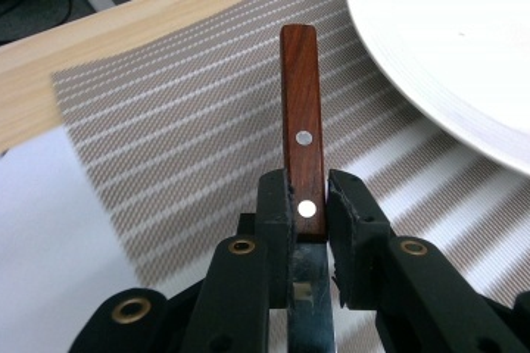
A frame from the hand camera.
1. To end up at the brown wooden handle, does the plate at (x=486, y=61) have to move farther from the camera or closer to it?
Closer.
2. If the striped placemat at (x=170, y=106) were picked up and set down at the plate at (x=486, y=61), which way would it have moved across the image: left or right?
Right.
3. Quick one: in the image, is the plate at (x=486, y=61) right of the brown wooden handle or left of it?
Right.
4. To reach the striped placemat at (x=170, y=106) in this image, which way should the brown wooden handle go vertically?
Down.
